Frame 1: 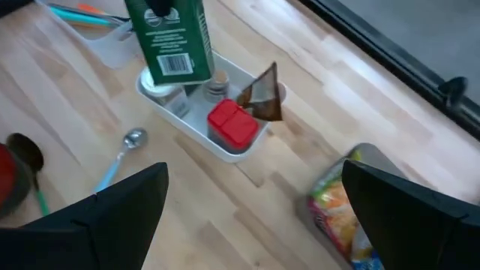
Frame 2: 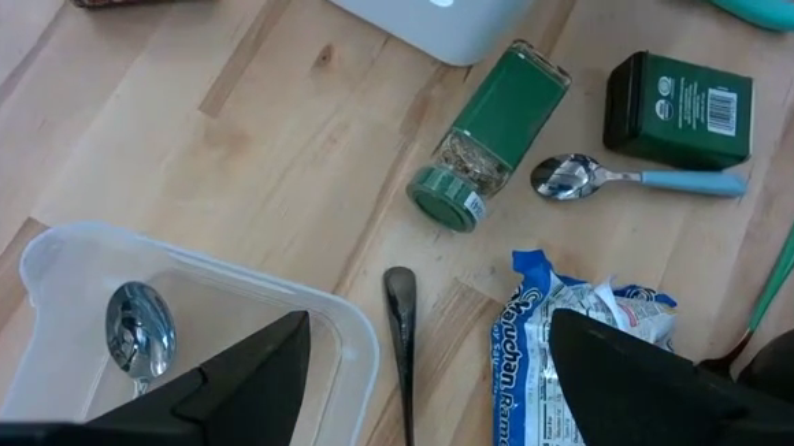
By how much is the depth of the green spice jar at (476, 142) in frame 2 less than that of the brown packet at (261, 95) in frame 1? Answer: 0.129 metres
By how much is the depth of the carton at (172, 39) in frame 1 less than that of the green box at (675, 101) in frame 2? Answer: 0.072 metres
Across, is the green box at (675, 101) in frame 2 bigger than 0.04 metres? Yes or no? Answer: Yes
